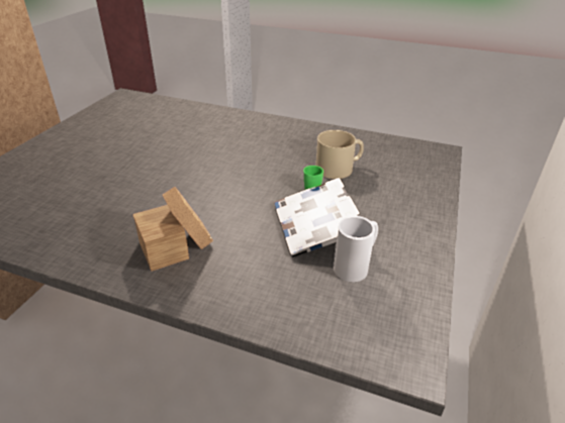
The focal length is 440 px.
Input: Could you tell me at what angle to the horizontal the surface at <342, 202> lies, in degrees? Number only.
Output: 17
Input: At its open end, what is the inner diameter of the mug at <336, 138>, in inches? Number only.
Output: 4
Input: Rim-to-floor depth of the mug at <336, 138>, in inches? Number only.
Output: 3
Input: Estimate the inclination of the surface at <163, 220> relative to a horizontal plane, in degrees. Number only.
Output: 0
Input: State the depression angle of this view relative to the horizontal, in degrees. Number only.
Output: 38
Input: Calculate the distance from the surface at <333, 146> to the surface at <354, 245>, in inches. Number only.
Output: 18
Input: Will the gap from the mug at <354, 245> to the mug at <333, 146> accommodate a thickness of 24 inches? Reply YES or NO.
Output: NO
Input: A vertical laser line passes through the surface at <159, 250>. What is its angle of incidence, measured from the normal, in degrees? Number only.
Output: 90
